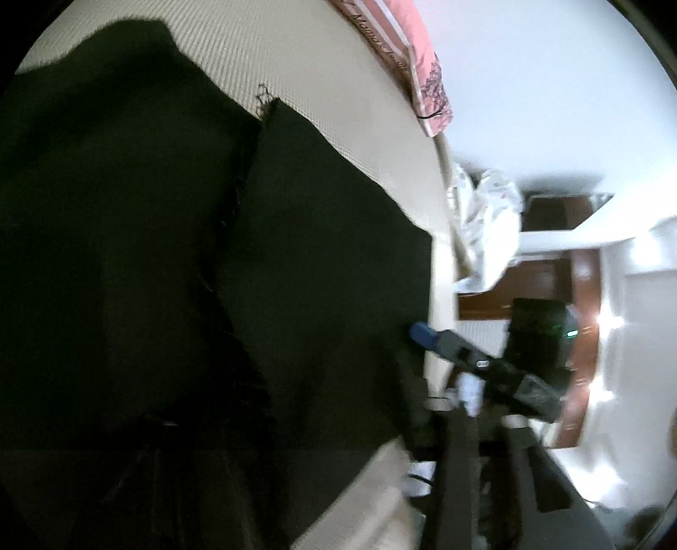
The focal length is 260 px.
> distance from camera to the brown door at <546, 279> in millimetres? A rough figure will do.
2840 mm.
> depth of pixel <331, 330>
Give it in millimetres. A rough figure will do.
145 mm.
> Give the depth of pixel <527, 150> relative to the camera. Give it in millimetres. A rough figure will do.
741 mm.
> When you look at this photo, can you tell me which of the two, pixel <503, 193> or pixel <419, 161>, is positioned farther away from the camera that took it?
Pixel <503, 193>.
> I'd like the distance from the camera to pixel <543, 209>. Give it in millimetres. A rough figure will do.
1158 mm.
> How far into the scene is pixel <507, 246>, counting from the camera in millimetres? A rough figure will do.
1194 mm.
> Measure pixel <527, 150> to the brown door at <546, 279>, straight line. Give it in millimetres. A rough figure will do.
3058 mm.
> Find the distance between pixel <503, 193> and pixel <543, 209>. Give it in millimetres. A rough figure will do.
413 mm.
